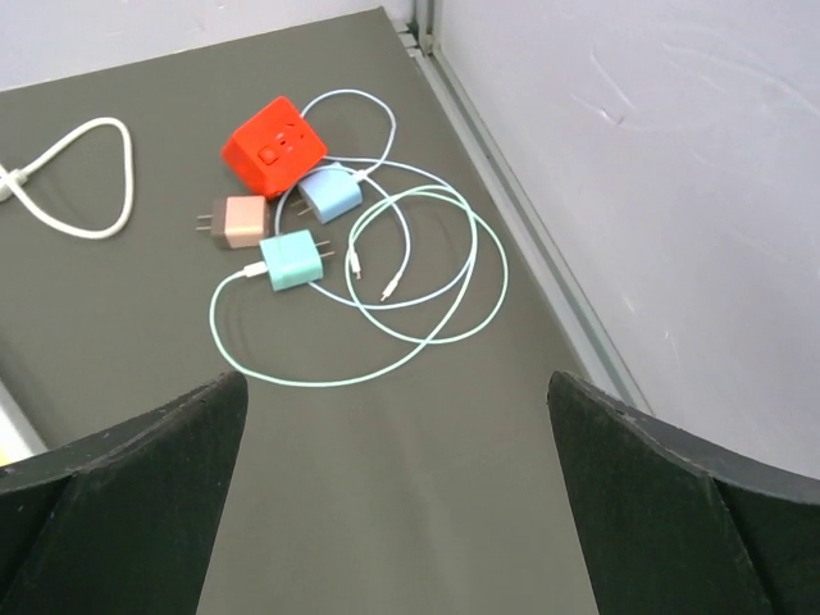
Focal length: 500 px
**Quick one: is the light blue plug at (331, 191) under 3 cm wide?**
no

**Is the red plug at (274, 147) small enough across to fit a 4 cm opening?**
no

